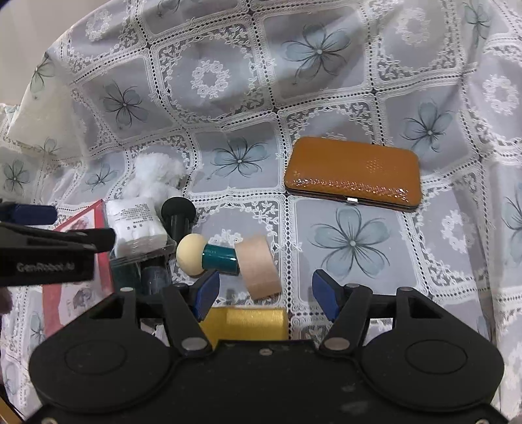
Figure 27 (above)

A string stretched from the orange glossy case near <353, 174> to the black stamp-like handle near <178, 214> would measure 18.5 centimeters.
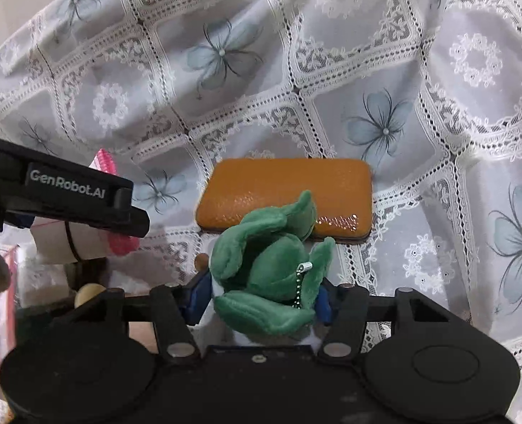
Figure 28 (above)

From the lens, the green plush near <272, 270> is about 12.3 centimeters away.
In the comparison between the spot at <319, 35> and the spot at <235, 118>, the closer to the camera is the spot at <319, 35>.
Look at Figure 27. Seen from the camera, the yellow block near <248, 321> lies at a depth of 15.7 centimeters.
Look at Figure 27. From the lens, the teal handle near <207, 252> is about 20.7 centimeters away.
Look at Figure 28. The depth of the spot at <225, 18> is 18.7 centimeters.
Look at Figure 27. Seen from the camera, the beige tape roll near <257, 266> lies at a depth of 17.4 centimeters.
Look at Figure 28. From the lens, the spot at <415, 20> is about 15.3 centimeters away.
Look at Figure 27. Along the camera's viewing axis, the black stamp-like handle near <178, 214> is 23.3 centimeters out.
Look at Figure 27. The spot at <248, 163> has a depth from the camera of 30.8 centimeters.
